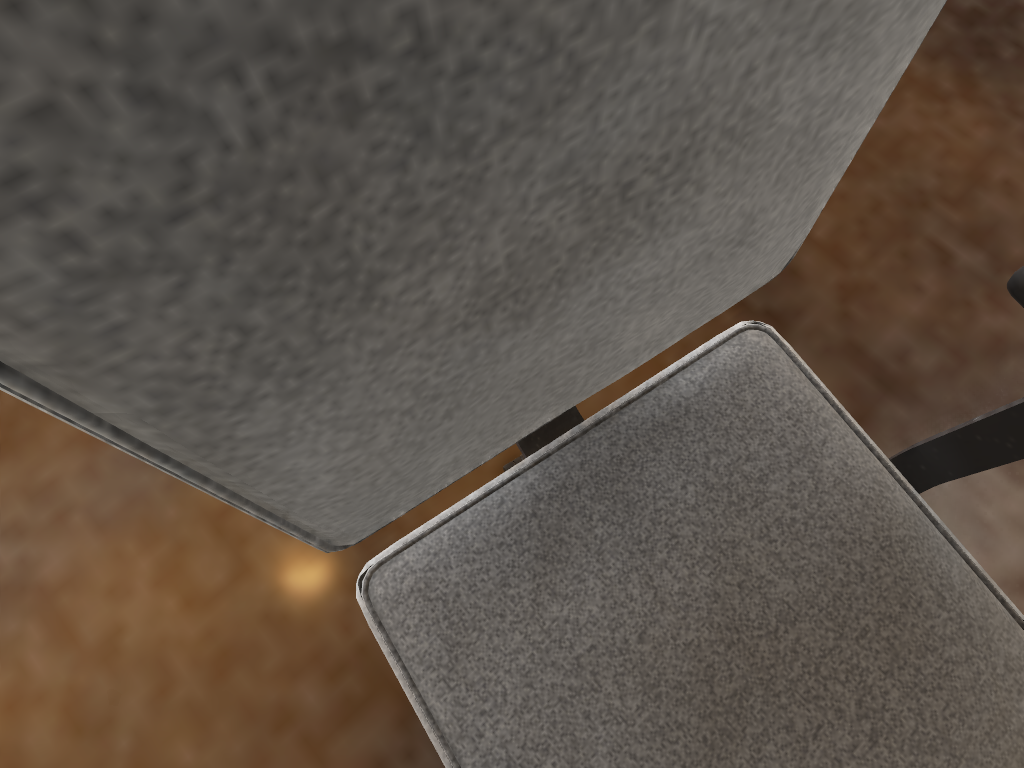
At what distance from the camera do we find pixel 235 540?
100.9cm

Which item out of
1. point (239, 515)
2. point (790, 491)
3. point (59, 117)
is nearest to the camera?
point (59, 117)

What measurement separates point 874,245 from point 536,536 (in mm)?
968

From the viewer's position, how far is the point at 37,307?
0.527 feet

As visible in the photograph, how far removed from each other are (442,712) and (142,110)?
497mm

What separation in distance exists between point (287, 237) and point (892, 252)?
1.251 m

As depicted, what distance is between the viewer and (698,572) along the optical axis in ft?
1.774

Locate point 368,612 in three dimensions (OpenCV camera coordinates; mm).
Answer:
(-121, 193, 547)

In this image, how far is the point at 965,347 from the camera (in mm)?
1107

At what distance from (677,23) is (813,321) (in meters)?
1.026

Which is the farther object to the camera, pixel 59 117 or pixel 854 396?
pixel 854 396

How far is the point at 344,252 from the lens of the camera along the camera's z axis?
0.208 metres

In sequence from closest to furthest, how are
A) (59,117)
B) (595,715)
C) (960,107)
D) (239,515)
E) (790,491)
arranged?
1. (59,117)
2. (595,715)
3. (790,491)
4. (239,515)
5. (960,107)

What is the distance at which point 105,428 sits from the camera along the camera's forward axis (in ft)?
0.713

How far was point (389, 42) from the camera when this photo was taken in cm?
16.0

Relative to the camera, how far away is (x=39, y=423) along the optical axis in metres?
1.075

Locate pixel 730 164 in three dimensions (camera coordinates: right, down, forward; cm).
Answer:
(10.4, -10.5, 30.8)

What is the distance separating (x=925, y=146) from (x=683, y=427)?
104.3 centimetres

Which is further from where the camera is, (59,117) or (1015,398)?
(1015,398)

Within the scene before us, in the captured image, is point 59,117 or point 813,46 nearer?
point 59,117

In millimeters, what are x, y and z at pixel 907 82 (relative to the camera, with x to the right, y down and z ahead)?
(792, -604, 1297)

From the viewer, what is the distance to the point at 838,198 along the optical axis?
3.964 feet

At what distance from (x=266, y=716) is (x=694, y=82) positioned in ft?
3.261
